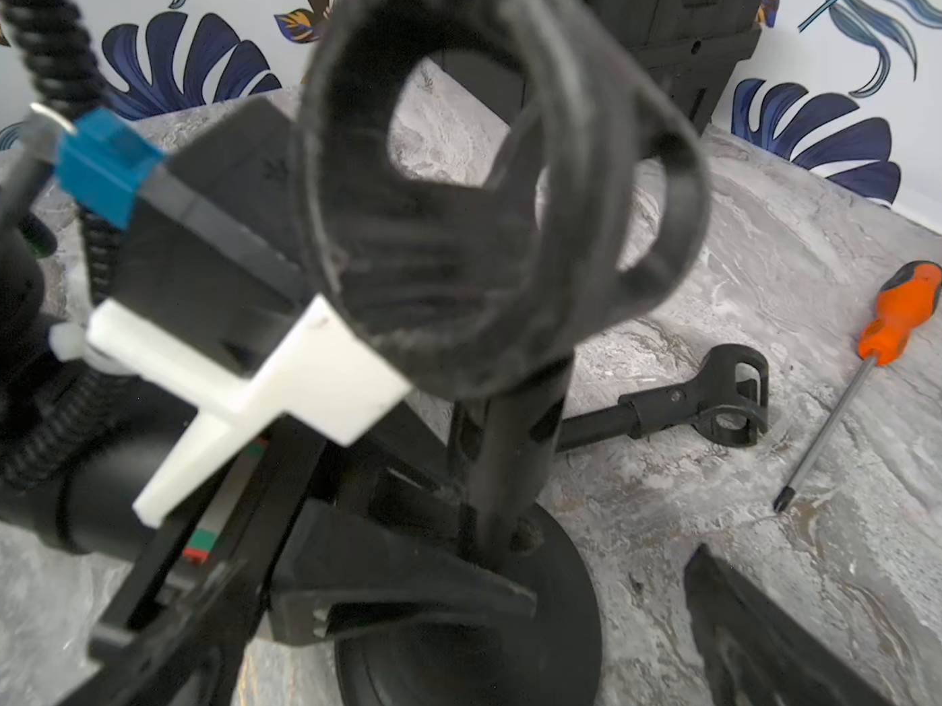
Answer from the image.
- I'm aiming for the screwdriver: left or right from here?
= right
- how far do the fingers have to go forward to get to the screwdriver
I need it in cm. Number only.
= 24.5
